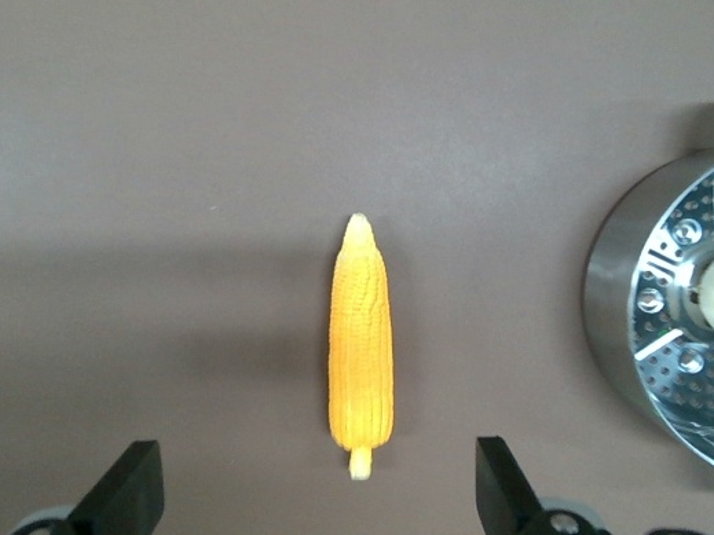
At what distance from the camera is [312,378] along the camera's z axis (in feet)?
1.399

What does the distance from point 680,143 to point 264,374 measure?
0.367 metres

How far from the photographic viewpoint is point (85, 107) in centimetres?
40.7

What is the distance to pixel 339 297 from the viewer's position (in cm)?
38.5

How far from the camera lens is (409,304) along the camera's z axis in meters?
0.418

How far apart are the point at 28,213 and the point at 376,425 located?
31.8 cm

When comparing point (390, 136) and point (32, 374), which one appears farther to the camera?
point (32, 374)

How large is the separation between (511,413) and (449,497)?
0.085 metres

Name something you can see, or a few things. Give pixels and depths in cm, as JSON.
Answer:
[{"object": "corn", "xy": [362, 333], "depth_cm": 38.0}]

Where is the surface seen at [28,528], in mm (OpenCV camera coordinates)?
(-67, 53, 109)

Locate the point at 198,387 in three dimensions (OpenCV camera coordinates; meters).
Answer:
(-0.127, 0.096, 0.430)

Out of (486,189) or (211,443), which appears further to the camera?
(211,443)

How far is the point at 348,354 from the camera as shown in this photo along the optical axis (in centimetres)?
38.2

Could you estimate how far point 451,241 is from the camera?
0.411 meters

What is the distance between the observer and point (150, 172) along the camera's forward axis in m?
0.412

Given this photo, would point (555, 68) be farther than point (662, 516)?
No

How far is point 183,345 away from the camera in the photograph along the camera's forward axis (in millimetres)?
427

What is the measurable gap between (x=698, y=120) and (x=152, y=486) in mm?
437
